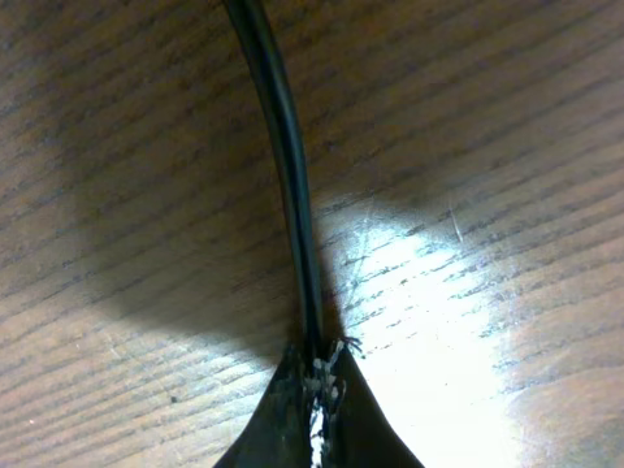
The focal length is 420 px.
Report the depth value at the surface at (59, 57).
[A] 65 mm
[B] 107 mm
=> [A]
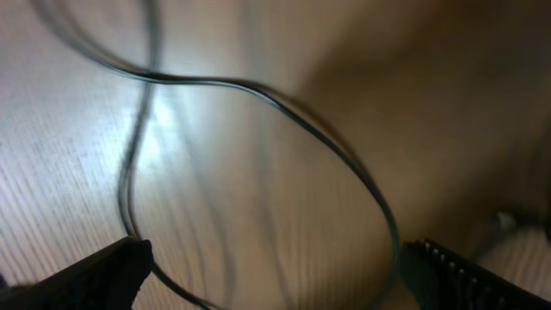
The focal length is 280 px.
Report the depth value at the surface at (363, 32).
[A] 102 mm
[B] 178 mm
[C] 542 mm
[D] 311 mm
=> [B]
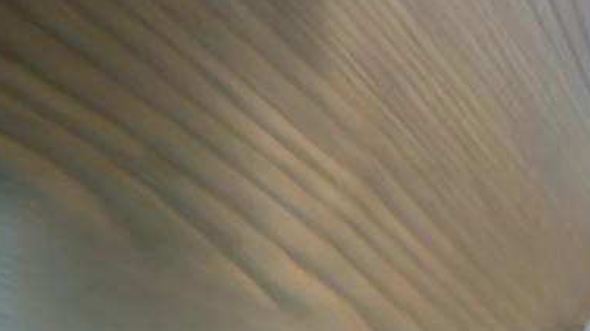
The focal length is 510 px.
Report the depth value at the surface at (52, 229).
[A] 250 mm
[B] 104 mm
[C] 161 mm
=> [C]
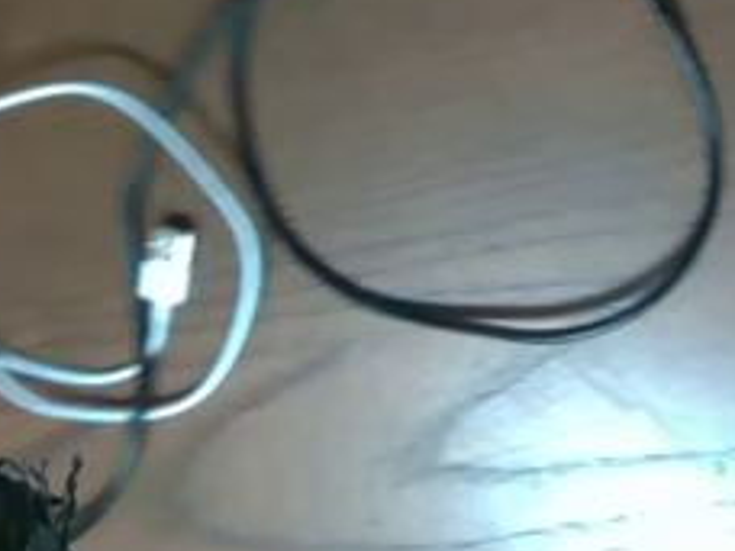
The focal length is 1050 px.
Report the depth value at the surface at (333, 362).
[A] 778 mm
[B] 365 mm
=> [B]
